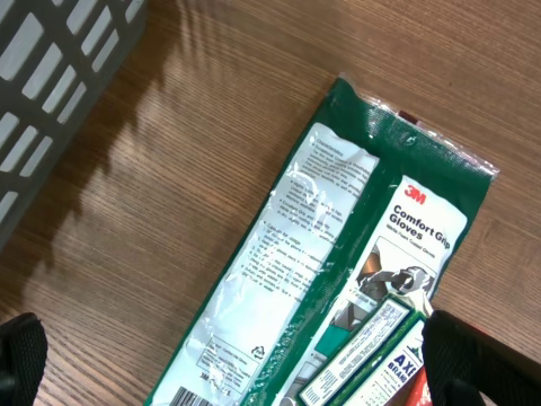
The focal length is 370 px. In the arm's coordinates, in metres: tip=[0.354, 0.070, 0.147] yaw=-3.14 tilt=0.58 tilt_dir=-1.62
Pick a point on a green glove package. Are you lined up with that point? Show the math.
Green glove package: at (356, 231)
Going straight down, the gripper lands at: (228, 283)
Error right in the image ≈ 0.084 m
Error up in the image ≈ 0.034 m
Image right, in the arm's axes = (cos(yaw), sin(yaw)) = (cos(-3.14), sin(-3.14)) = (-1.000, -0.002)
Image up, in the arm's axes = (-sin(yaw), cos(yaw)) = (0.002, -1.000)
Move = error right × image right + error up × image up = 0.084 × (-1.000, -0.002) + 0.034 × (0.002, -1.000) = (-0.084, -0.034) m
New position = tip + move = (0.354, 0.070) + (-0.084, -0.034) = (0.270, 0.036) m
Distance to move = √((-0.084)² + (-0.034)²) = 0.091 m
Lined up (within 0.02 m)? 0.091 ≥ 0.02, so no
